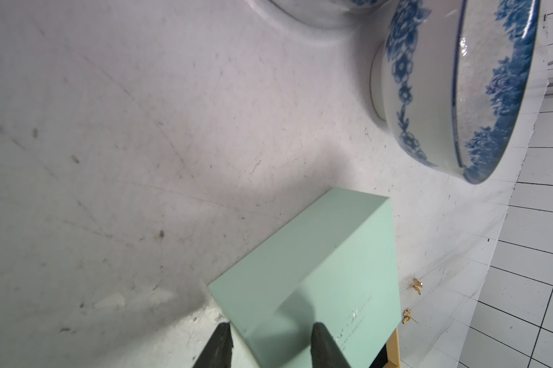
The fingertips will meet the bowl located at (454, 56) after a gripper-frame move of 7.1 cm to the right, 9.5 cm up and 3.5 cm forward.
